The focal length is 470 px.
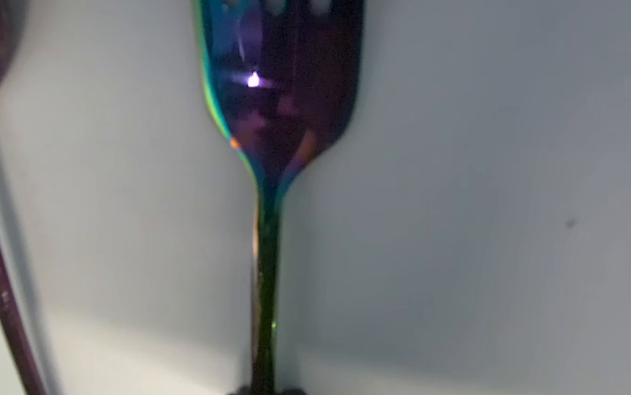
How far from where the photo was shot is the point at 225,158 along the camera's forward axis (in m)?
0.077

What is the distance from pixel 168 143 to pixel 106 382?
6.2 centimetres

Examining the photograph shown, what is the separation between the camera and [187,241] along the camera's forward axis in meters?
0.085

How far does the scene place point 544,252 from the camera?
3.08 inches

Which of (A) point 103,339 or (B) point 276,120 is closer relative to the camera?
(B) point 276,120

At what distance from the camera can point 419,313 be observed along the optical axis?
0.284 ft

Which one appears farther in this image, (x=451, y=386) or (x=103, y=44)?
(x=451, y=386)

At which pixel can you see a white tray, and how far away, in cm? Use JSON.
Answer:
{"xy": [596, 272], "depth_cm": 7.8}

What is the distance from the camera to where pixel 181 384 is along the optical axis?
10.3 cm

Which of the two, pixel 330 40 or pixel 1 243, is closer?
pixel 330 40

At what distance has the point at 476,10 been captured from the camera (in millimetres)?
63

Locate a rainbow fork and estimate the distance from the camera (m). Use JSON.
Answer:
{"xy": [272, 82], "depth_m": 0.067}

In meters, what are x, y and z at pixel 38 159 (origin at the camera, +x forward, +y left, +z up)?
(0.080, 0.051, 0.007)

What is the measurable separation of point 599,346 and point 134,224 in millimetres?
81

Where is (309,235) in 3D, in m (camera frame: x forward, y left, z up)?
(0.082, 0.002, -0.006)

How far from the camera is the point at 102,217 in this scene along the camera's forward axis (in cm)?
8.5

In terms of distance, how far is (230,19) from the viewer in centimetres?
6.4

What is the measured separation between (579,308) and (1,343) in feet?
0.394

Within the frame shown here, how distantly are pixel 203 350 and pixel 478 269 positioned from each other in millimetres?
56
